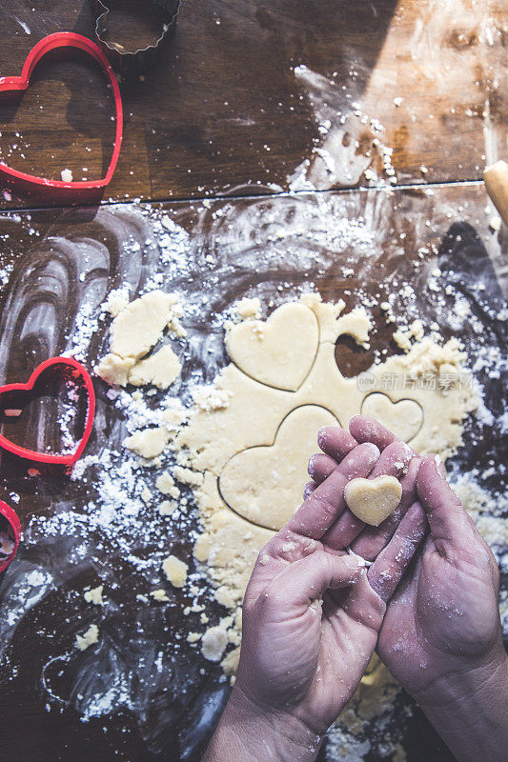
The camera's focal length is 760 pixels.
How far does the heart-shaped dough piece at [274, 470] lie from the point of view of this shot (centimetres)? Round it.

55 cm, roughly.

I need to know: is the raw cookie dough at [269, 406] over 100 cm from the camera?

Nope.

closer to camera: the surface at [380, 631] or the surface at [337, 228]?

The surface at [380, 631] is closest.

